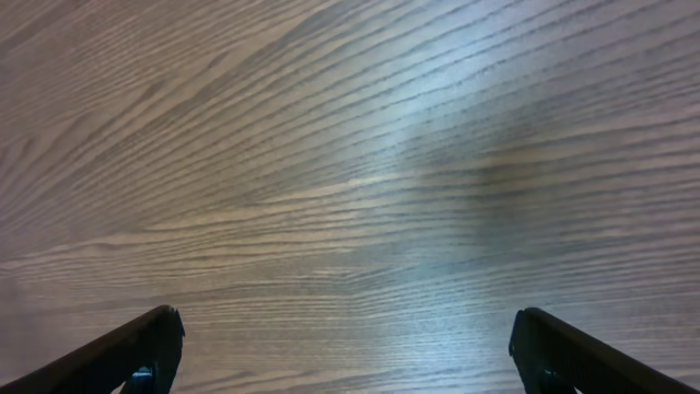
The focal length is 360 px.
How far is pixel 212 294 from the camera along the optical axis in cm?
34.2

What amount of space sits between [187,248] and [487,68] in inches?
11.69

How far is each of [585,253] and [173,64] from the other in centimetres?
33.8

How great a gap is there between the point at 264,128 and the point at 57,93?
23.0cm

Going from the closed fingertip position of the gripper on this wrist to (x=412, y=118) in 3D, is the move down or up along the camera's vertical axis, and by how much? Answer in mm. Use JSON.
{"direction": "up", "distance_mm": 87}

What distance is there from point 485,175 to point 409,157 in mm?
52

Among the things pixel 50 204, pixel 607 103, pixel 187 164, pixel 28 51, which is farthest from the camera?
pixel 50 204

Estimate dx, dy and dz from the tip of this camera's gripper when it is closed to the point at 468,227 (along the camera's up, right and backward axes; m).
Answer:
(0.013, 0.086, -0.153)

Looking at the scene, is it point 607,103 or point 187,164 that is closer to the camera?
point 607,103

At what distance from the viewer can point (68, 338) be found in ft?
1.448

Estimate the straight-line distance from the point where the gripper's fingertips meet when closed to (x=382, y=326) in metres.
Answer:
0.211

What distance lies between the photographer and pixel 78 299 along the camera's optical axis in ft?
1.357

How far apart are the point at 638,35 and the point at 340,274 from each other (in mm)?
244

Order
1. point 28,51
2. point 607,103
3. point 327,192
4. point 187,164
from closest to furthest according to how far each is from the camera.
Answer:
point 607,103 → point 327,192 → point 187,164 → point 28,51

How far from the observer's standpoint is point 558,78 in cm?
20.9

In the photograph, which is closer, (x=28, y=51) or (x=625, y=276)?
(x=625, y=276)

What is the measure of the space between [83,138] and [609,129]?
0.437 metres

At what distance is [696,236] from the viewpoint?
207 mm

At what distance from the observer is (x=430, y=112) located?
9.33 inches

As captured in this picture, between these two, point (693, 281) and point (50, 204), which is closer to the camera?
point (693, 281)

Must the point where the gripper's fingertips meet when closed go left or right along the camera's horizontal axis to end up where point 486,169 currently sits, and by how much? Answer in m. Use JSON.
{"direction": "right", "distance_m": 0.093}

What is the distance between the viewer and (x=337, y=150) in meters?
0.265

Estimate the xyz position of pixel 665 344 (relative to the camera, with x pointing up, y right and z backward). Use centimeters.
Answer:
(-9.6, 20.5, -22.6)

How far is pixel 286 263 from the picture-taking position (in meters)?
0.305

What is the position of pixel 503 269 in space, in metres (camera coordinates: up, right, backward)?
(-0.052, 0.110, -0.247)

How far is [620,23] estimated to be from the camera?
0.635 feet

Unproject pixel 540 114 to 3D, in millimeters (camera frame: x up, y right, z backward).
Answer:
(50, 119, -217)
